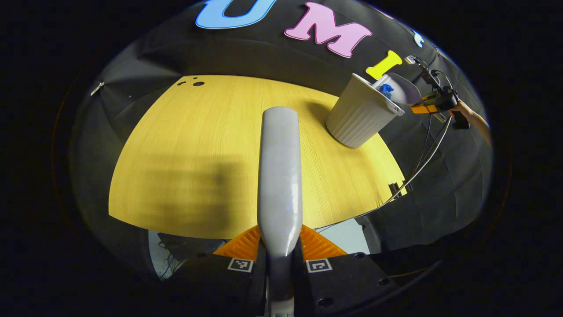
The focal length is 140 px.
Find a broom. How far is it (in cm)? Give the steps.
Pixel: (280, 175)
Opposite edges: (257, 211), (302, 211)
Size in pixels = 302 - 257 = 45 px
Actual size ~ 3.5 cm
Depth = focal length * actual size / size in pixels = 140 * 3.5 / 45 = 10.9 cm
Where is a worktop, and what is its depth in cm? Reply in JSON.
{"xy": [198, 154], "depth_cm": 28.4}
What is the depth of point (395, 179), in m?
0.440
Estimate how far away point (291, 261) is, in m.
0.085
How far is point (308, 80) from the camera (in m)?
0.600
